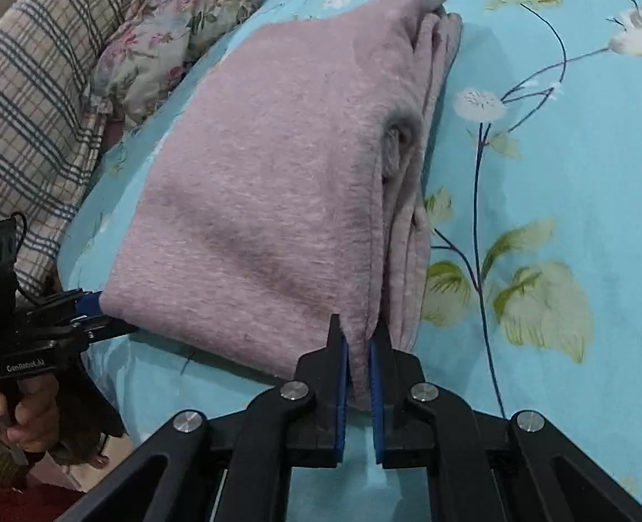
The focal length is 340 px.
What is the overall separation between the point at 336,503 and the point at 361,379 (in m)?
0.06

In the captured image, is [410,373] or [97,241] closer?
[410,373]

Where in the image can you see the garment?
[276,182]

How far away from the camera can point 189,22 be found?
534 mm

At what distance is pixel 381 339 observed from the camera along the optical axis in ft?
0.35

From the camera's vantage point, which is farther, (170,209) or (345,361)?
(170,209)

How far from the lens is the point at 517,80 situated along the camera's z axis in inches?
6.70

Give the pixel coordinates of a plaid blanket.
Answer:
(13, 104)

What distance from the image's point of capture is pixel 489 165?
0.503 ft

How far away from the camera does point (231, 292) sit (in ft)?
0.51

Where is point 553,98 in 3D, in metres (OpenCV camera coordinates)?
(0.133, -0.094, 0.151)

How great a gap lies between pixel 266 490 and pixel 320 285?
0.09 m

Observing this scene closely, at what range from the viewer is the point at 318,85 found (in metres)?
0.18

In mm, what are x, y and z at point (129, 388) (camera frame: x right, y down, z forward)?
(-139, 92, 210)

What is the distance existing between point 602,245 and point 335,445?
12.1 centimetres

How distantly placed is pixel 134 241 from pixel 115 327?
63 mm

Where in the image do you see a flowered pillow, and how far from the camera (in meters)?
(164,37), 0.528 meters

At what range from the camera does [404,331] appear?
0.13 m

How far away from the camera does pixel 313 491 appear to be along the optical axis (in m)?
0.12

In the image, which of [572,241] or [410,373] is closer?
[410,373]
